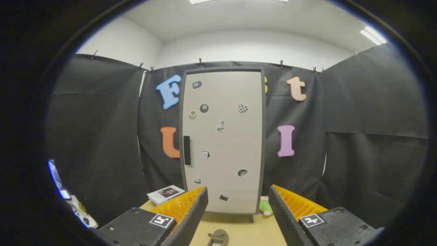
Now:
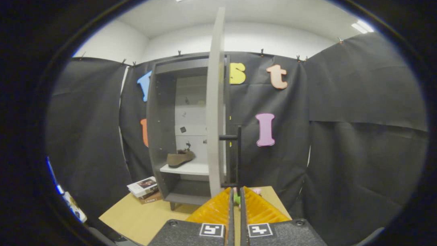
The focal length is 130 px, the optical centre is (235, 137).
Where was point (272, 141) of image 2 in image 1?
[291, 152]
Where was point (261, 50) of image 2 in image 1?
[281, 62]
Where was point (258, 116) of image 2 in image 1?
[280, 128]
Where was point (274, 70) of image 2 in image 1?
[294, 83]
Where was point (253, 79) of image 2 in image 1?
[274, 91]
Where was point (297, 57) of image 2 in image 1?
[314, 68]
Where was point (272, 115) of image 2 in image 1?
[292, 127]
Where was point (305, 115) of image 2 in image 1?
[322, 126]
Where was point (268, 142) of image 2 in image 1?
[288, 153]
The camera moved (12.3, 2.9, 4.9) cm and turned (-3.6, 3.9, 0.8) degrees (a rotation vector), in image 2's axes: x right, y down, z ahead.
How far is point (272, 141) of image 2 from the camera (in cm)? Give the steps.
Same point in image 1: (291, 152)
Lens distortion: too large to triangulate
Estimated depth ~ 105.8 cm
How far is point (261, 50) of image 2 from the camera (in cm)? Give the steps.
Same point in image 1: (281, 62)
Lens distortion: too large to triangulate
Estimated depth ~ 93.1 cm
